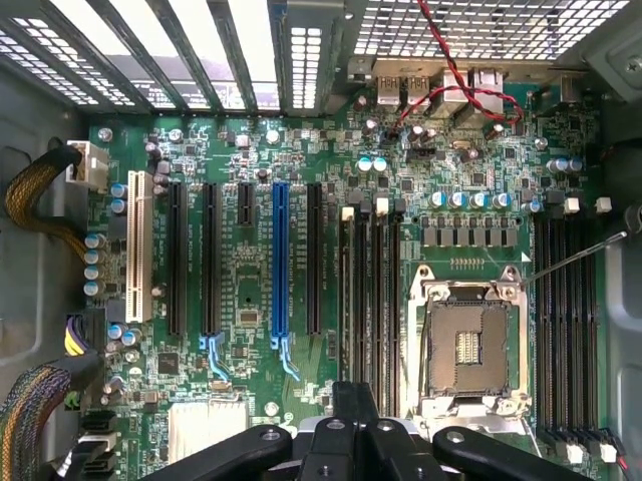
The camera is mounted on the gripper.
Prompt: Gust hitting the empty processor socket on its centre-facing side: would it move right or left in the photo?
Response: right

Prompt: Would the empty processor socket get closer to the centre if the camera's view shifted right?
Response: yes

